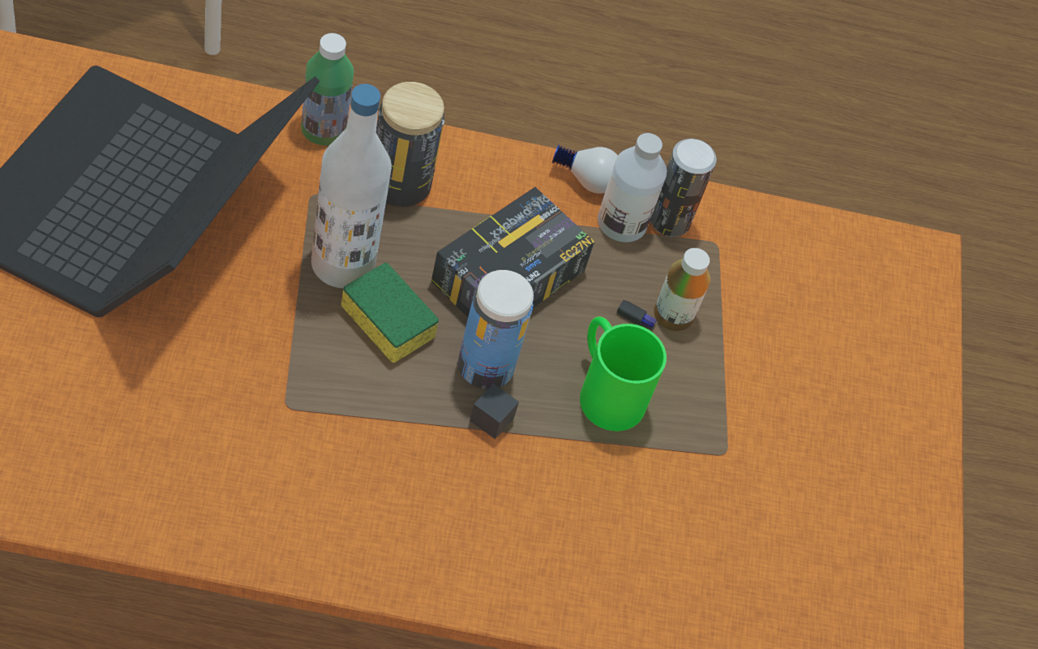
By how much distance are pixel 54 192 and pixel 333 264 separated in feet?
1.122

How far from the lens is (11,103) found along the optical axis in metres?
2.154

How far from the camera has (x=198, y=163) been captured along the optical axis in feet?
6.996

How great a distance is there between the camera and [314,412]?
1982 mm

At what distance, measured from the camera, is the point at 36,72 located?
218.6 cm

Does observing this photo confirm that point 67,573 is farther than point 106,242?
Yes

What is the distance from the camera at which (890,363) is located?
2149 millimetres

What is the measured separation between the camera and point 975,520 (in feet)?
9.624

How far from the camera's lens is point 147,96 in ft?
7.146

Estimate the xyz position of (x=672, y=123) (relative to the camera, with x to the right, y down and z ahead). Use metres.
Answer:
(0.287, -0.374, 3.311)

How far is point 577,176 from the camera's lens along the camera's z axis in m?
2.199

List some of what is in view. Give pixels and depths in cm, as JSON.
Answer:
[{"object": "jar", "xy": [495, 328], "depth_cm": 192.6}, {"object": "sponge", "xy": [389, 312], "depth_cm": 202.5}]

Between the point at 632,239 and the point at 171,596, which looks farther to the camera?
the point at 171,596

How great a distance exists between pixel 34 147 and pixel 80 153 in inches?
2.14

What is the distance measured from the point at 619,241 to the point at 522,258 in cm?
16.8

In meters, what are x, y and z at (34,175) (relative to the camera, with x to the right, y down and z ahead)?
(-0.569, -0.175, 2.085)

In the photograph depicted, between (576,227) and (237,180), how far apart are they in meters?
0.418

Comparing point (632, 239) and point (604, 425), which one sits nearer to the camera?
point (604, 425)
